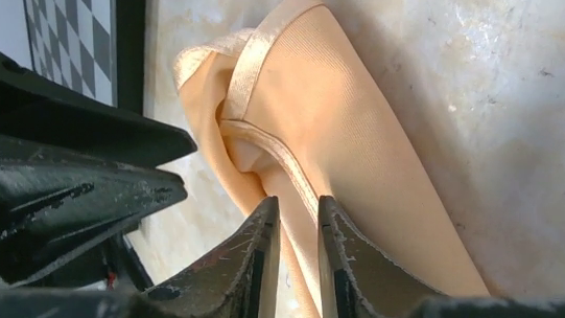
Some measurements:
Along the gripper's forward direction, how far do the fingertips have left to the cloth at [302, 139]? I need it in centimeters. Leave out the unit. 1.9
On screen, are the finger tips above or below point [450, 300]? above
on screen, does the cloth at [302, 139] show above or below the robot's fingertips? above
